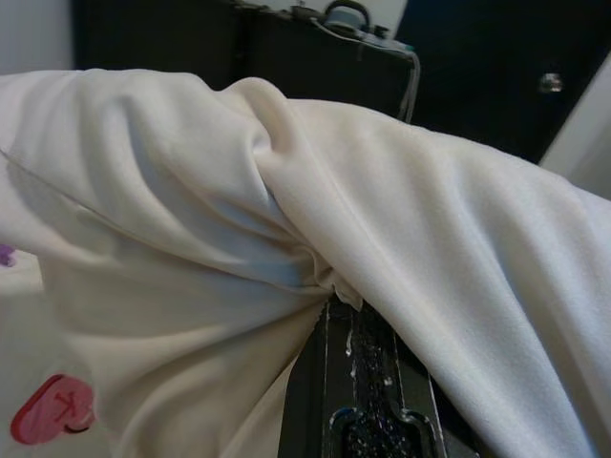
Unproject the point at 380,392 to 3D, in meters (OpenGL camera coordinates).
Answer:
(0.012, -0.027, -0.064)

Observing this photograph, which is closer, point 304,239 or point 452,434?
point 452,434

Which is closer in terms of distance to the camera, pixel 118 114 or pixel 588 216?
pixel 588 216

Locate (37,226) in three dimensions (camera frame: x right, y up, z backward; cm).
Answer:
(-8.0, 0.1, -11.5)

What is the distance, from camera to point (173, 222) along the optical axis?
0.314ft

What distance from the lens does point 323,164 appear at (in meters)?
0.089

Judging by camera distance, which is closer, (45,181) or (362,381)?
(362,381)

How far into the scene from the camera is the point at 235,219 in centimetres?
9.1

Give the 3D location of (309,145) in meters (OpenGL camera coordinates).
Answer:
(0.000, 0.019, -0.091)

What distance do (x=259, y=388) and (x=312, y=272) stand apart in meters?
0.038

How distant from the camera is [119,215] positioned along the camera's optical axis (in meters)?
0.100

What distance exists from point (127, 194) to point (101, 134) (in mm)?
21

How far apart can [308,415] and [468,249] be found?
1.64 inches

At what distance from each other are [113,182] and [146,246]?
0.018 m

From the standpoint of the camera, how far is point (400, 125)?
0.098 metres

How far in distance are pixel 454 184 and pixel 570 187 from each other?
0.083 feet

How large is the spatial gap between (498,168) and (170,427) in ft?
0.376

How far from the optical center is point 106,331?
12.4 cm

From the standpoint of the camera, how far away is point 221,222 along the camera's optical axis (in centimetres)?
9.4

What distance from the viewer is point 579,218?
0.077 m

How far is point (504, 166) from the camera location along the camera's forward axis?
0.277 ft
